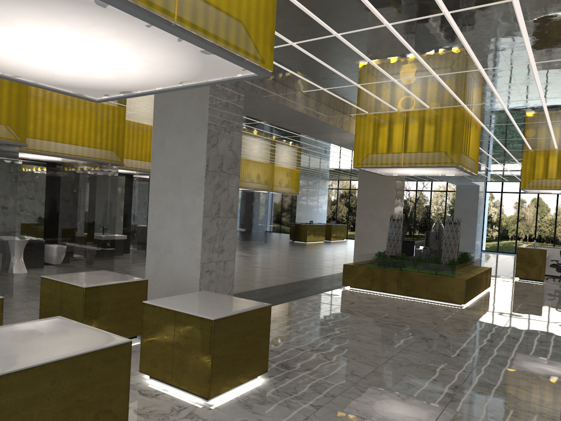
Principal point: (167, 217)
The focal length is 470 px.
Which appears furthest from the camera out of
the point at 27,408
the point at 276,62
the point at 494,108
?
the point at 494,108

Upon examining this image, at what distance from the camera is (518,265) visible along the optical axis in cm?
2126

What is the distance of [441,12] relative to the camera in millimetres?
7497

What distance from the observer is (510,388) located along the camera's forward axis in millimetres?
7350

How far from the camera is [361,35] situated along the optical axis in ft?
28.4

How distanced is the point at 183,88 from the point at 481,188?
40.4 meters

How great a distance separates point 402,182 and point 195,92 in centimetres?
1477

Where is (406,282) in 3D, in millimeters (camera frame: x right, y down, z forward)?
(7625, 2066, 14877)

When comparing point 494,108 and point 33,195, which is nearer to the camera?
point 494,108

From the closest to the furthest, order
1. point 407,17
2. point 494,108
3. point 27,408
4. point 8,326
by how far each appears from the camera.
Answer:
point 27,408, point 8,326, point 407,17, point 494,108

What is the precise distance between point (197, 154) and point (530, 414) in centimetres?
698

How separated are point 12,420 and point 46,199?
14.5m

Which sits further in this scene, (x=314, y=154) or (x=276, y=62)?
(x=314, y=154)

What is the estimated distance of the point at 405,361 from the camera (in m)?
8.43

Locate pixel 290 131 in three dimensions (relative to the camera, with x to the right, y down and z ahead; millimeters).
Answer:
(5166, -3609, 19557)

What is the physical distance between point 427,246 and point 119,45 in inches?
664

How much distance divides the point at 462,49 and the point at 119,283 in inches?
313

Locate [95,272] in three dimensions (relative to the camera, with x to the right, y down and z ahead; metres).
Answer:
(-1.43, 1.10, 9.31)

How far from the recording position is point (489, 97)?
41.1 ft

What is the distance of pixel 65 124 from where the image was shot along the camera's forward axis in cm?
1464

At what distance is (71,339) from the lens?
484 centimetres

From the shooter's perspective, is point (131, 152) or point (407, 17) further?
point (131, 152)

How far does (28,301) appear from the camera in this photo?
1154cm
